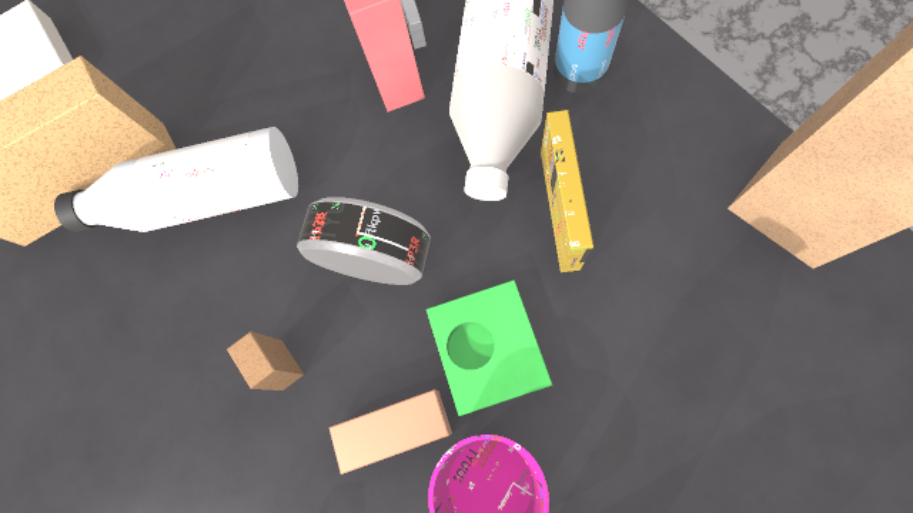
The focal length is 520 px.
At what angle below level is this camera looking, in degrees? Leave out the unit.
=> 73
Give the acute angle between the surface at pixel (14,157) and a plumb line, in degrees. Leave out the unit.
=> 0
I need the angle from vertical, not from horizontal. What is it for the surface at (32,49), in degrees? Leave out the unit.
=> 90
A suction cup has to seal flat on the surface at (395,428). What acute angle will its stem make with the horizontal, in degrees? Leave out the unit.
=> 90
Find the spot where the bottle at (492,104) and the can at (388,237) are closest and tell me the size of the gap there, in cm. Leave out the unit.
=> 4
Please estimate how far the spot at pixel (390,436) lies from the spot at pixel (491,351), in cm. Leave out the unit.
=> 9
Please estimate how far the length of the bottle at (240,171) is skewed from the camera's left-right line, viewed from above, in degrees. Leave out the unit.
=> 12
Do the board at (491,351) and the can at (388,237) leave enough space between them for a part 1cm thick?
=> Yep.
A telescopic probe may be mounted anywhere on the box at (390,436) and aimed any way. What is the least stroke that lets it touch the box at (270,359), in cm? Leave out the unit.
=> 5
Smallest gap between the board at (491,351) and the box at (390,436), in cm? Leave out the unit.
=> 1
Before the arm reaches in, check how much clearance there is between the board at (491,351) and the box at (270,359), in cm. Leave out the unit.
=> 10
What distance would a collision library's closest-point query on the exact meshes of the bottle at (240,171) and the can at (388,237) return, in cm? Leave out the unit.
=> 4
